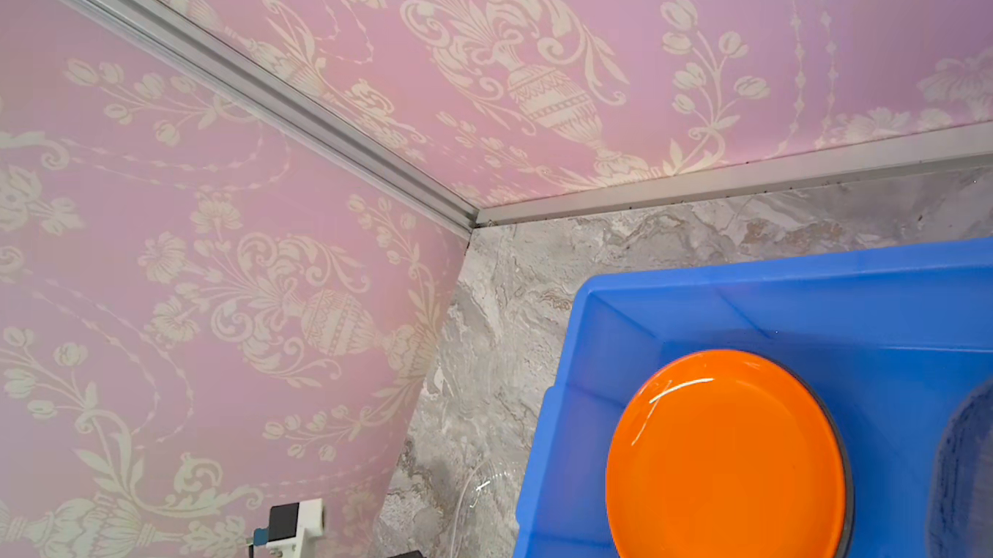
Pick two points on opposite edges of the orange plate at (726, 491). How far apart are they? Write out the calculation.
True size ~ 14.7 cm
Edge pixels: (608, 514), (847, 472)
Apparent size = sqrt((847 - 608)**2 + (514 - 472)**2) = 243 px
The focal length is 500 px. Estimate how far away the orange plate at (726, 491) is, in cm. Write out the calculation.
Distance from the camera = focal length * true size / apparent size = 500 * 14.7 / 243 = 30.2 cm
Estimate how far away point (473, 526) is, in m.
0.508
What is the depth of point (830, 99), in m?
0.333
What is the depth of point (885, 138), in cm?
34.8
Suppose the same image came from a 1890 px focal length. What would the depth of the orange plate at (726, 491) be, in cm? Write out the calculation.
Distance from the camera = focal length * true size / apparent size = 1890 * 14.7 / 243 = 114.3 cm
